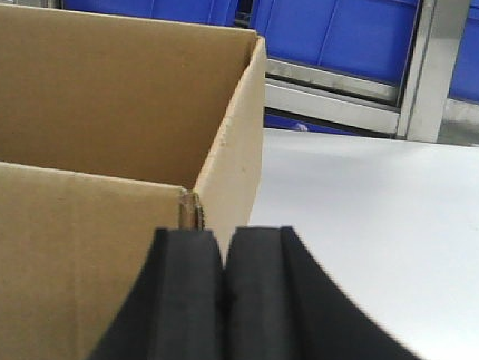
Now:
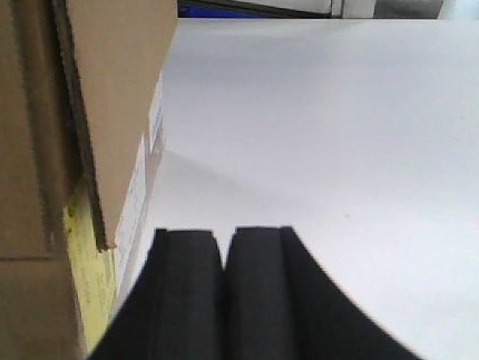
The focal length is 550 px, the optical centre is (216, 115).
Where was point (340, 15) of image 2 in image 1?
[404, 136]
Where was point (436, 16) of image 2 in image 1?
out of view
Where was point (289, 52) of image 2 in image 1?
[353, 176]
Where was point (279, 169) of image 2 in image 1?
hidden
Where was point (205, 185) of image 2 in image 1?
hidden
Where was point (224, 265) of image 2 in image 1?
on the gripper
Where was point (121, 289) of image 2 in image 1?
out of view
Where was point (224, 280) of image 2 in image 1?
on the gripper
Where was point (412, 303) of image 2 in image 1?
out of view
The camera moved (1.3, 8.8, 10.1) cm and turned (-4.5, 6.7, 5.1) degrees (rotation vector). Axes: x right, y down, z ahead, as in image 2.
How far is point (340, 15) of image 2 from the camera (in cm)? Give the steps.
In image 1: (404, 136)
Lens distortion: small
Without the rotation = (404, 136) rotated by (4.5, -6.7, -5.1) degrees = (334, 79)
Shift in y = 79 - 15 = 64 px
Pixels from centre = 79 - 115 = -36 px
Depth = (focal length * move down - pixels from centre * move ahead) / shift = (550 * 8.8 - (-36) * 10.1) / 64 = (4840 - (-363.6)) / 64 = 5203.6 / 64 = 81.3 cm
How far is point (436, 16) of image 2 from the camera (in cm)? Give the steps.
In image 1: out of view, so can't triangulate
Estimated depth ~ 86.6 cm
